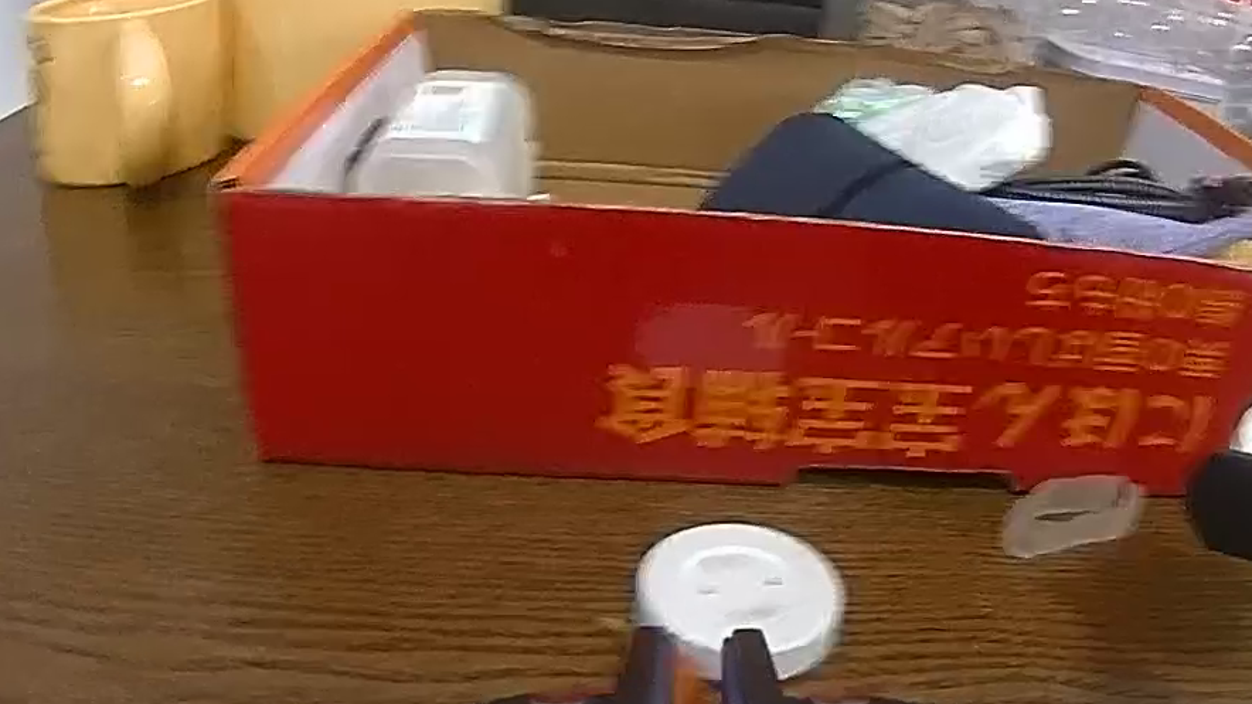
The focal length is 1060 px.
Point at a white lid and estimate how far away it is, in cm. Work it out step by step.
Pixel: (711, 580)
Edge pixels: (636, 583), (840, 612)
Size in pixels = sqrt((840 - 636)^2 + (612 - 583)^2) = 206 px
Real size: about 4.1 cm
Depth = focal length * real size / size in pixels = 1060 * 4.1 / 206 = 21.1 cm
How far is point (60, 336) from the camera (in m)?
0.29
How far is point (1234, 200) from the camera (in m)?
0.29
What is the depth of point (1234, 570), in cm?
24.6
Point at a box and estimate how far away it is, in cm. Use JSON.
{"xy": [602, 323], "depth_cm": 23.0}
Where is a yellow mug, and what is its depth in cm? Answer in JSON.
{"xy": [129, 68], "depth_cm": 35.8}
